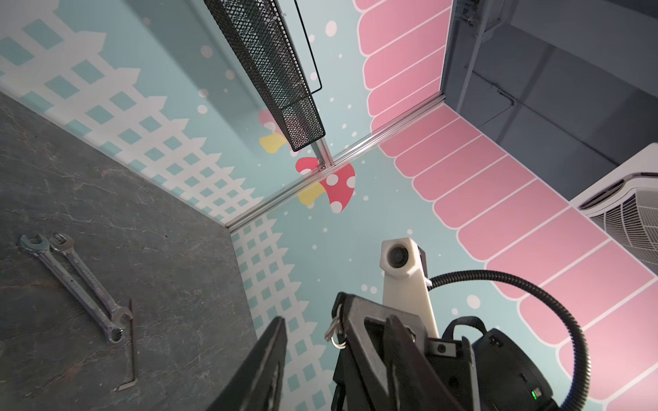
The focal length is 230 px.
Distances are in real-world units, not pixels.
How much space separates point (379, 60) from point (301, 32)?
27.6 centimetres

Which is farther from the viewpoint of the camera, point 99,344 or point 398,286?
point 99,344

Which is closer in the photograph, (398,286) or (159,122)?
(398,286)

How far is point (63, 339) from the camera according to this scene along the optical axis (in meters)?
0.268

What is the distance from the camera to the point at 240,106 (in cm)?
57.8

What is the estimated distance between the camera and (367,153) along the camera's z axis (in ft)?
2.898

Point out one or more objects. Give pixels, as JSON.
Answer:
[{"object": "key ring", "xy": [336, 328]}]

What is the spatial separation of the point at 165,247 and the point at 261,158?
34.4 centimetres

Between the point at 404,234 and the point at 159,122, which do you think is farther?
the point at 404,234

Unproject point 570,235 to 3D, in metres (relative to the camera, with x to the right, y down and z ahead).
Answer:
(0.623, 0.091, 0.604)

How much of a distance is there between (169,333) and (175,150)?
1.288 feet

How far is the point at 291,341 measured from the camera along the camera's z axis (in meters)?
0.658

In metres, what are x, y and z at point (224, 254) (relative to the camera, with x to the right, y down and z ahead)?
(-0.332, 0.160, 0.704)

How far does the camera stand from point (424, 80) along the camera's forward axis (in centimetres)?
82.8

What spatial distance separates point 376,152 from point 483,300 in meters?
0.545

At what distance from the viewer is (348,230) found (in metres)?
0.764

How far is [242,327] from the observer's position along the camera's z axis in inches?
23.36

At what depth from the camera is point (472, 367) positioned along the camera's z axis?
0.156 m
